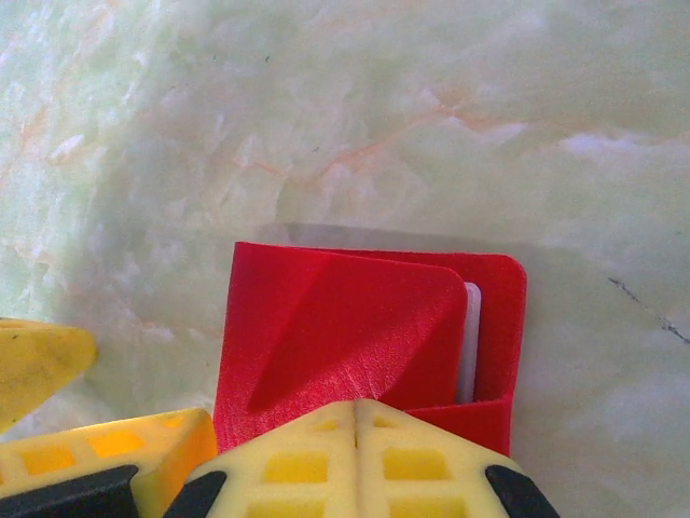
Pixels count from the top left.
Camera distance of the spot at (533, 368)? Around 9.3 centimeters.
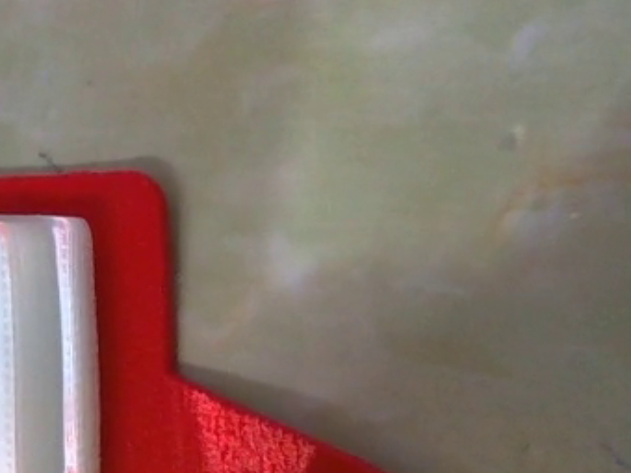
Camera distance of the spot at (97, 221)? Around 10.9 centimeters.
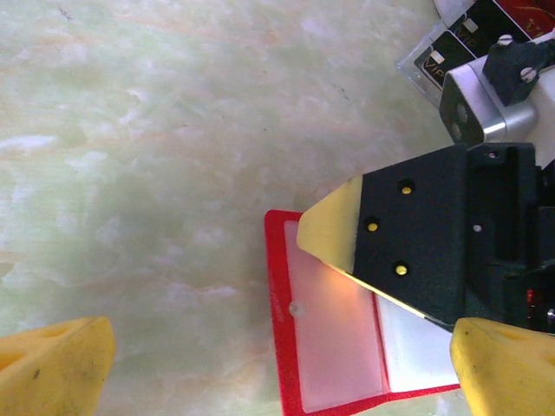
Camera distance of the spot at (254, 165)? Around 21.4 centimeters.
